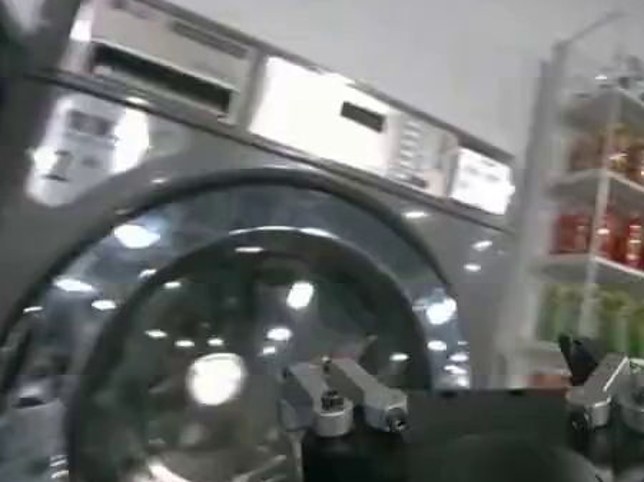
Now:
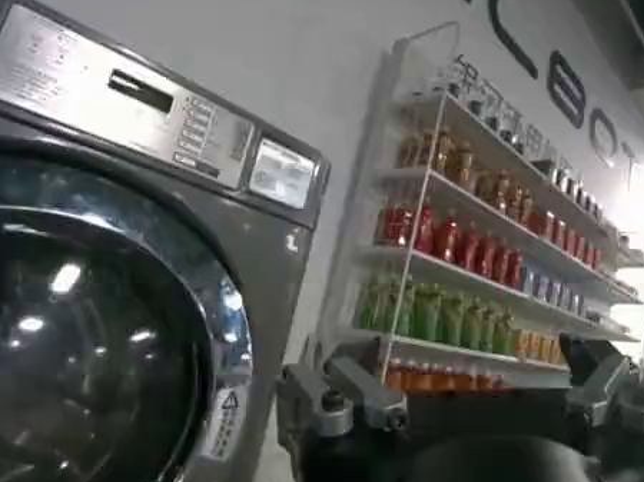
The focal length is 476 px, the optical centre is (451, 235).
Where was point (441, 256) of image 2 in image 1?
[625, 262]
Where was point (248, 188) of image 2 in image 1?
[452, 197]
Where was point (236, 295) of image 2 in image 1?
[448, 302]
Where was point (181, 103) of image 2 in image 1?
[392, 122]
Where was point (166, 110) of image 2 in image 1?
[379, 130]
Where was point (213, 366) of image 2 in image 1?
[431, 373]
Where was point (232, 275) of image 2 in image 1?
[445, 283]
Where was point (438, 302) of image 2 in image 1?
[626, 312]
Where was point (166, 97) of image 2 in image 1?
[378, 118]
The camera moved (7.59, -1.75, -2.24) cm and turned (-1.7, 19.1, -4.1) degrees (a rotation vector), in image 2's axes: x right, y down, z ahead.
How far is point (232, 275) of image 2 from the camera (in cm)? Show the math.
In image 1: (445, 283)
Lens distortion: small
Without the rotation = (445, 283) rotated by (1.7, -19.1, 4.1) degrees = (277, 265)
Shift in x = 277 - 232 = 45 px
Pixels from centre = 277 - 451 = -174 px
Depth = (focal length * move right - pixels from centre * move ahead) / shift = (476 * 7.59 - (-174) * (-2.24)) / 45 = (3612.84 - 389.76) / 45 = 3223.08 / 45 = 71.6 cm
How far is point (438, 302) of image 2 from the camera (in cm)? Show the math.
In image 1: (626, 312)
Lens distortion: small
Without the rotation = (626, 312) rotated by (1.7, -19.1, 4.1) degrees = (455, 299)
Shift in x = 455 - 438 = 17 px
Pixels from centre = 455 - 451 = 4 px
Depth = (focal length * move right - pixels from centre * move ahead) / shift = (476 * 7.59 - 4 * (-2.24)) / 17 = (3612.84 - (-8.96)) / 17 = 3621.8 / 17 = 213.0 cm
